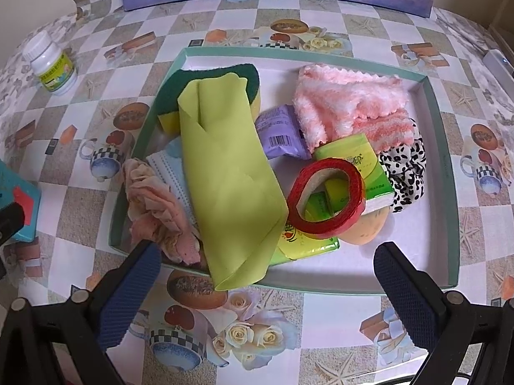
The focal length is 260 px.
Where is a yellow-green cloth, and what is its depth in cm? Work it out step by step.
Position in the image: (238, 201)
Edge pixels: (189, 191), (271, 169)
Size in pixels = √((271 − 189)² + (191 − 169)²) = 85 px
Real size ≈ 6.3 cm
Depth = focal length × real size ÷ size in pixels = 260 × 6.3 ÷ 85 = 19.3 cm
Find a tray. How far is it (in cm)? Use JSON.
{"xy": [426, 231], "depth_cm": 20.0}
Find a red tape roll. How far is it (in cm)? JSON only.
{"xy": [323, 169], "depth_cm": 18.2}
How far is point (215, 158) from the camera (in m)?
0.183
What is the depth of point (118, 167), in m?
0.242
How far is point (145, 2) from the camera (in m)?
0.379
